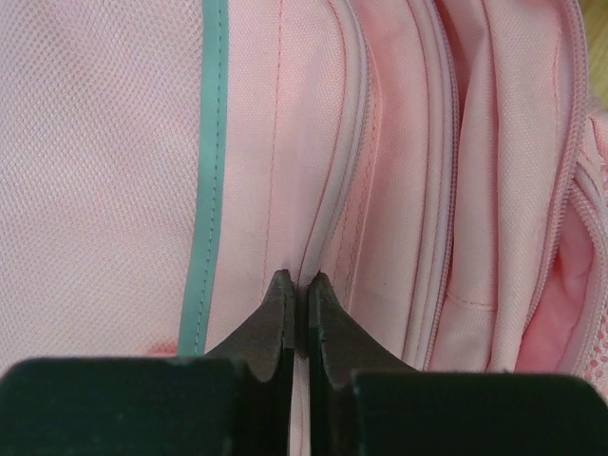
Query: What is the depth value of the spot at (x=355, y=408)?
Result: about 1.3 inches
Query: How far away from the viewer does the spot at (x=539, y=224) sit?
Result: about 5.5 inches
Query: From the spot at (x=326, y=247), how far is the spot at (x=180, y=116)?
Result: about 2.9 inches
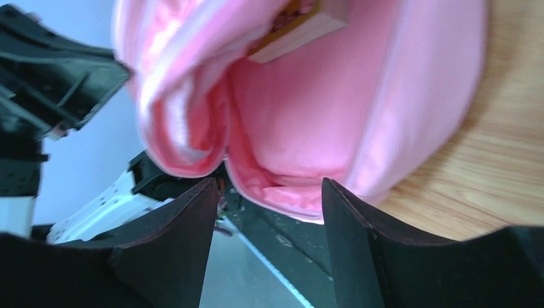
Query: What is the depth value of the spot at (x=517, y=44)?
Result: about 6.6 inches
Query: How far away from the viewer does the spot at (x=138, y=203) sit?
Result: about 17.3 inches
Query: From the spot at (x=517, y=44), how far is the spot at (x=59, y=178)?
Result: about 32.4 inches
